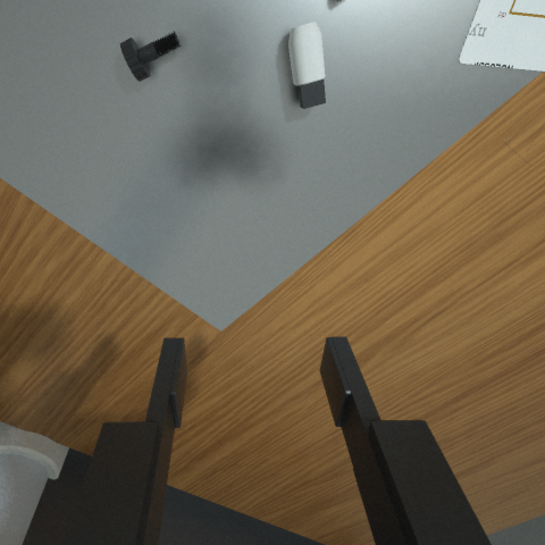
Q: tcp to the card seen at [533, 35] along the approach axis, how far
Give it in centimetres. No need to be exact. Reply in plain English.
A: The gripper's remaining advance to be level with the card seen at [533, 35] is 13 cm.
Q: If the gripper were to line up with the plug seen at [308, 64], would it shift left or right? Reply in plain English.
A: Horizontally, the plug seen at [308, 64] is offset from the gripper to the right.
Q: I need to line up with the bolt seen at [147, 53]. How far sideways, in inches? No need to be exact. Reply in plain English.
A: I need to move sideways to line up with the bolt seen at [147, 53], and the move is 2 in to the left.
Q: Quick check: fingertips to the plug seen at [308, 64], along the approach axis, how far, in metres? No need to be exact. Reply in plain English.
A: The approach-axis offset between the TCP and the plug seen at [308, 64] is 0.11 m.
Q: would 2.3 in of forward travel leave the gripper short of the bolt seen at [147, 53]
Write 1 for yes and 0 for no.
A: 1
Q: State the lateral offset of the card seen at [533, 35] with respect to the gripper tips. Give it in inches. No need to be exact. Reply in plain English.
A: Measured sideways from the fingers, the position of the card seen at [533, 35] is 6 in to the right.
